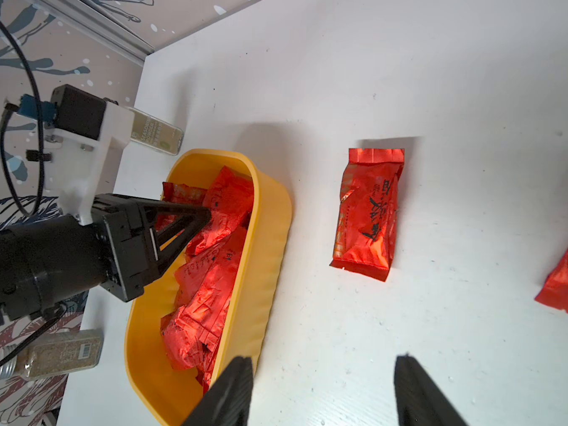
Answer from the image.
Measured against the claw, the shallow yellow-orange plastic storage box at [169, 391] lies left.
For the arm to point straight at the shallow yellow-orange plastic storage box, its up/down shift in the gripper's own frame is 7.9 inches down.
